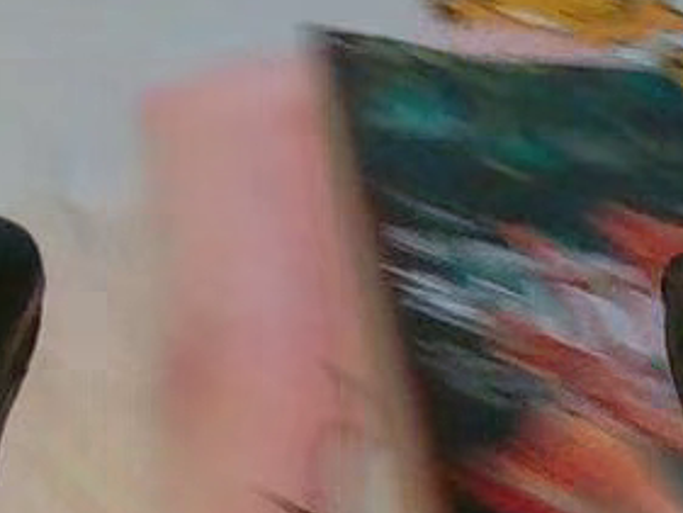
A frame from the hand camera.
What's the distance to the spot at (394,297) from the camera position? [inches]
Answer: About 9.3 in.
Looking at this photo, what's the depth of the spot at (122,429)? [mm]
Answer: About 387 mm.
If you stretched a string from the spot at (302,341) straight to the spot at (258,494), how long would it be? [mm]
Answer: About 43 mm.
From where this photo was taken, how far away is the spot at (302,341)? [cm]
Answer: About 25.1 cm.
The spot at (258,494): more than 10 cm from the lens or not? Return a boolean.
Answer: True
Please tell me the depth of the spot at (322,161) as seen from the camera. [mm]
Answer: About 297 mm.
